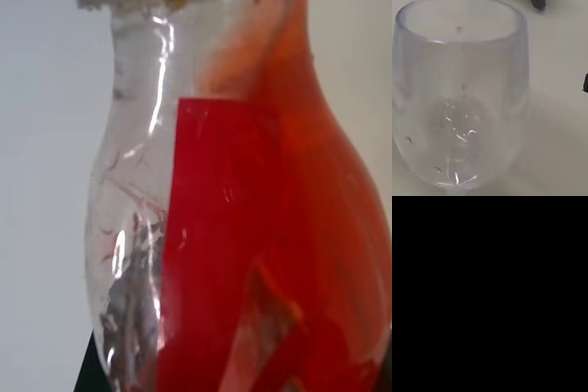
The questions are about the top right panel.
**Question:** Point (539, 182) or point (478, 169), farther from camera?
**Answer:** Point (539, 182).

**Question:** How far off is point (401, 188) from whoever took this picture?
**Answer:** About 29.2 cm.

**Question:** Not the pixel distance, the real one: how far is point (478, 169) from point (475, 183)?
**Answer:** About 0.9 cm.

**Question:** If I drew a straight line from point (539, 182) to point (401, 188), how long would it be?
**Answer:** About 11.0 cm.

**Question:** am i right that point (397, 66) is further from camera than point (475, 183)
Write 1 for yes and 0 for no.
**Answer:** 0

